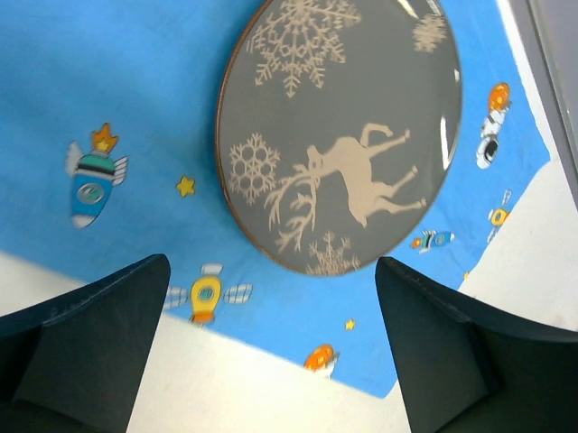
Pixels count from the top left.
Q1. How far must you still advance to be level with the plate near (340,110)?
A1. 136 mm

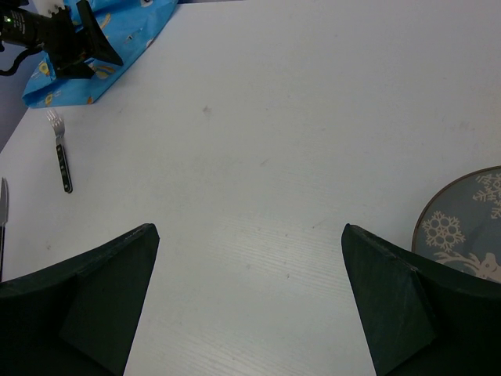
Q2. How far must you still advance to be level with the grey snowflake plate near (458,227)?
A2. 100 mm

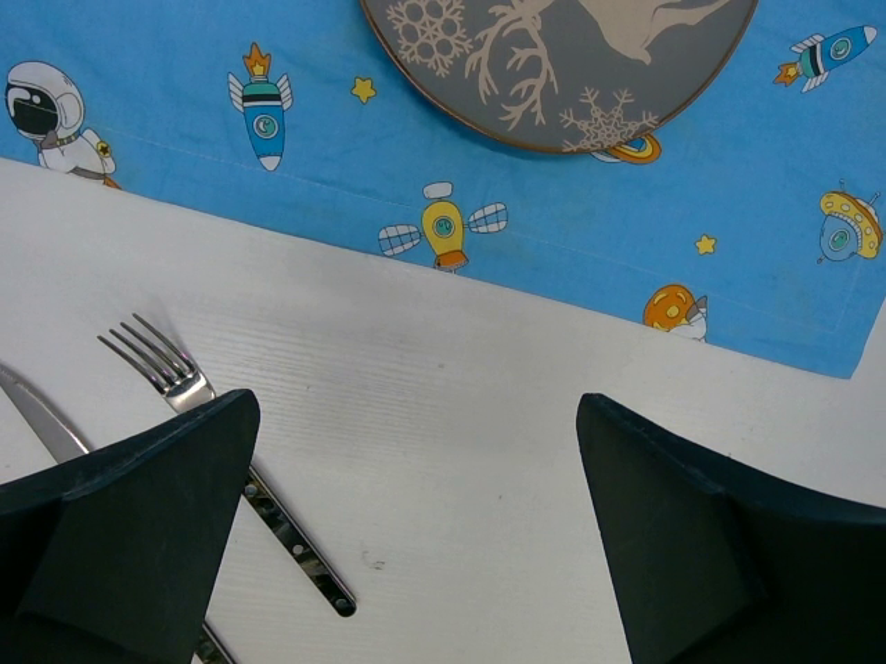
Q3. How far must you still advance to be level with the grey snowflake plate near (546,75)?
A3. 195 mm

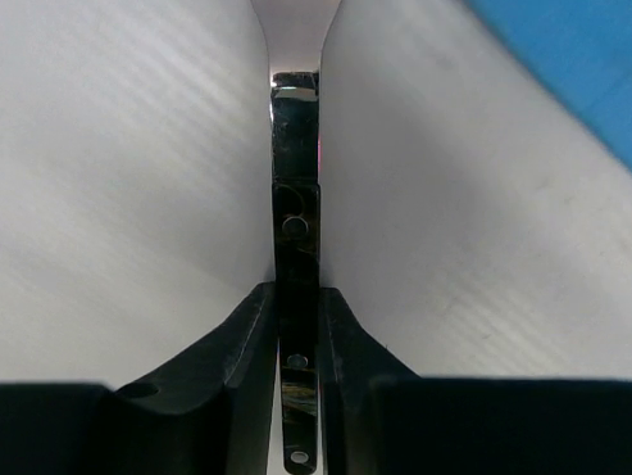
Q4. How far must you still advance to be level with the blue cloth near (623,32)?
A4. 25 mm

